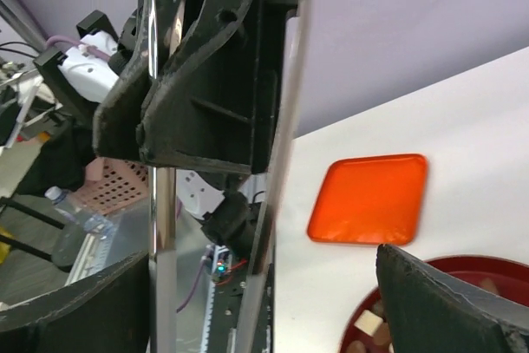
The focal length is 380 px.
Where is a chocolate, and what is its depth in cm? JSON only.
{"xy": [356, 348], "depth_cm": 48.0}
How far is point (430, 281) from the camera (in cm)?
10.2
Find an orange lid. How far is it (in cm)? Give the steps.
Location: (369, 198)
Edge pixels: (318, 197), (421, 200)
Size in the image = sqrt((421 - 318)^2 + (200 - 197)^2) = 103 px
Real size: about 18.4 cm
Depth = focal length * real size / size in the image = 380 * 18.4 / 103 = 67.9 cm
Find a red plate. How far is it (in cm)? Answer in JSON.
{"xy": [515, 277], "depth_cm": 45.1}
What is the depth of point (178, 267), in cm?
77.3
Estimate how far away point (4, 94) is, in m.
0.745
